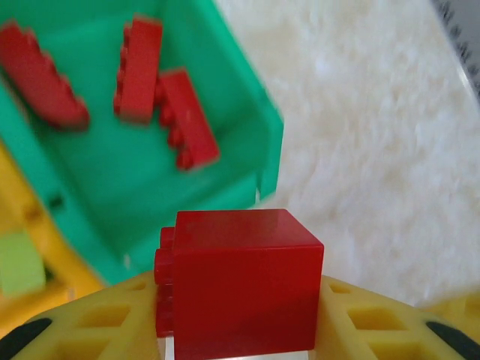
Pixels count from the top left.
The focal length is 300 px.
Input: After a horizontal flip of the image, would the red lego located at column 242, row 270 sit on the left side of the small red studded plastic brick located at column 133, row 100?
Output: yes
Input: In a NumPy image array indexed as img[row, col] with row 0 at the top, is the row index of the small red studded plastic brick located at column 133, row 100 smaller than that of the lime green lego located at column 22, row 273?
Output: yes
Input: A sideways reach starts at the red lego located at column 242, row 270 and ends at the lime green lego located at column 22, row 273. Which image direction is that, right or left?
Output: left
Input: To centre the green container located at column 109, row 183 in the shot, which way should the camera pan, right or left?
Output: left
Input: Which thirds line could the green container located at column 109, row 183 reach without crossing the centre of the frame: right or left?
Output: left
